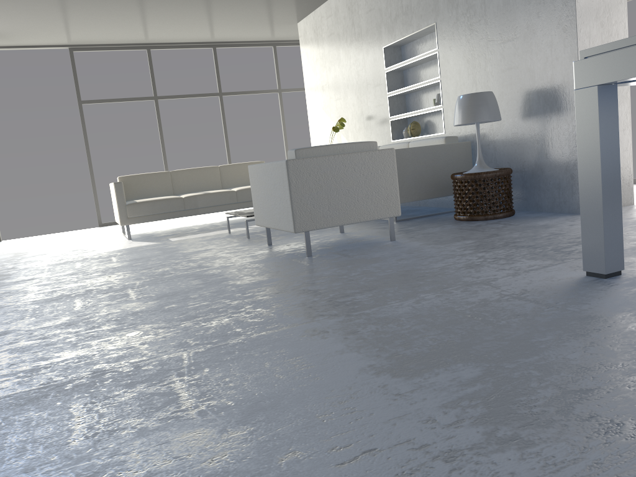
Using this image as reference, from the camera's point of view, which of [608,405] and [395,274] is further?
[395,274]

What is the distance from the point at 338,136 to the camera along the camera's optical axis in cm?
707

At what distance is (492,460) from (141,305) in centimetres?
192

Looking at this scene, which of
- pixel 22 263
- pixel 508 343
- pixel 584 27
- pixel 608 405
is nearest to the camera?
pixel 608 405

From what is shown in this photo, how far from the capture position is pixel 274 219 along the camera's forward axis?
11.8 ft

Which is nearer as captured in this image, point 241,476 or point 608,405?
point 241,476

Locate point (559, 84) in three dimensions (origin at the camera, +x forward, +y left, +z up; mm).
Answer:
(3812, -1674, 1064)

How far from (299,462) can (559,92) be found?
3.57 metres

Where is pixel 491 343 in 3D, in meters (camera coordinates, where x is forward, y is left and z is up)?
(1.55, -0.49, -0.30)

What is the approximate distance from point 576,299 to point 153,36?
23.3 feet

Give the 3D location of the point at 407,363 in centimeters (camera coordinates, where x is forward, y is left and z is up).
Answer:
(148, -24, -33)

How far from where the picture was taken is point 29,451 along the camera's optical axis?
1216mm

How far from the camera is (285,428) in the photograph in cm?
119

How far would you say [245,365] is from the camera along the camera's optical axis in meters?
1.60

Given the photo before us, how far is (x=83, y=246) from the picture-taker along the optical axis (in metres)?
5.48

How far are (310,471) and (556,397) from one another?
564 mm

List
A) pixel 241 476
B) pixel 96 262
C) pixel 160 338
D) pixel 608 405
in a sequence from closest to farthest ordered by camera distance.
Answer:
pixel 241 476
pixel 608 405
pixel 160 338
pixel 96 262

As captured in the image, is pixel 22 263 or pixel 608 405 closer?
pixel 608 405

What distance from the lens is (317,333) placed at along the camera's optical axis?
1.82 metres

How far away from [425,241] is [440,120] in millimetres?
2420

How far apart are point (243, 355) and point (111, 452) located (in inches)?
22.3

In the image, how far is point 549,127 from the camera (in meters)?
3.95

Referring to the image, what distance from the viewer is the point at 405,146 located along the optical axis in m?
5.26
